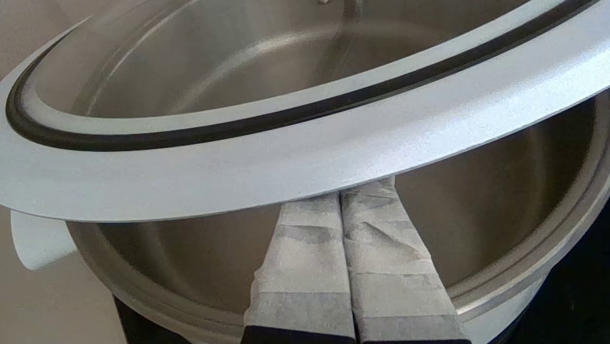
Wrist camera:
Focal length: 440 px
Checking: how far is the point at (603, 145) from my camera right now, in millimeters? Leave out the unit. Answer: 197
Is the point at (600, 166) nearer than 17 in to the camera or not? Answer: Yes
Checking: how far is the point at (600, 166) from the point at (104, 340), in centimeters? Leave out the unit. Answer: 30.9
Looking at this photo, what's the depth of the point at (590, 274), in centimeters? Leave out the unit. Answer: 27.8
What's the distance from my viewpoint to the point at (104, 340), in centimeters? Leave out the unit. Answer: 29.6
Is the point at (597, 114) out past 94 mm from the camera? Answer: Yes
